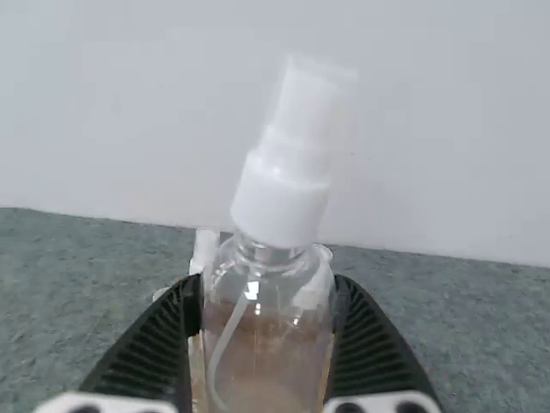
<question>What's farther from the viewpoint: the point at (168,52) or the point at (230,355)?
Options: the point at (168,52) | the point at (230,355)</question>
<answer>the point at (168,52)</answer>
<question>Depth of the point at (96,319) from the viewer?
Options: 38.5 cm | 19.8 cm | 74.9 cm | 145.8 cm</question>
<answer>38.5 cm</answer>
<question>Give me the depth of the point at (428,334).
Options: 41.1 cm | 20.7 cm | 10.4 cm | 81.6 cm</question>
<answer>41.1 cm</answer>
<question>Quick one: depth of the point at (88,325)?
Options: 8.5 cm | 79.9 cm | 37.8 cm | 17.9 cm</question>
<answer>37.8 cm</answer>
